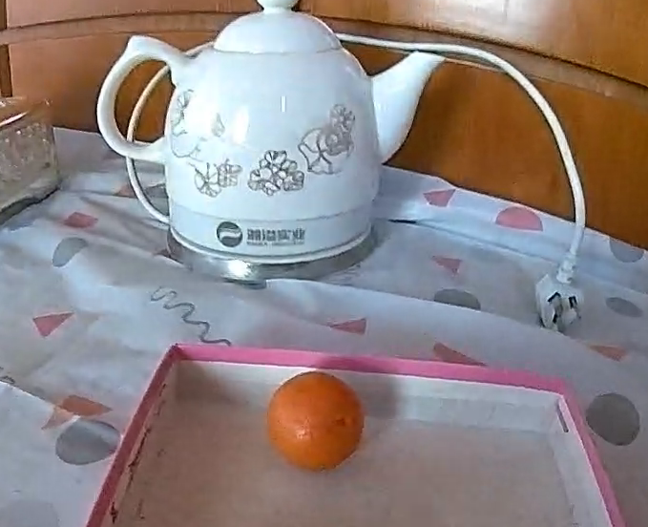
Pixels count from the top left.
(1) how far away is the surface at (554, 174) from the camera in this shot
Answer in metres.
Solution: Approximately 0.462 metres
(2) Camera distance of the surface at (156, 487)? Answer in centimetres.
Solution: Approximately 21.3 centimetres
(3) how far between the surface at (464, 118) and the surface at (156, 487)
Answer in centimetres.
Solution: Approximately 38.1 centimetres
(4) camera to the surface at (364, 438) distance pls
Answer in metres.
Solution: Approximately 0.247 metres
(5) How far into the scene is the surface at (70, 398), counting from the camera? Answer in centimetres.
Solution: Approximately 26.4 centimetres
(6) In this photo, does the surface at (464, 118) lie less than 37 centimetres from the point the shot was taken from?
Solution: No
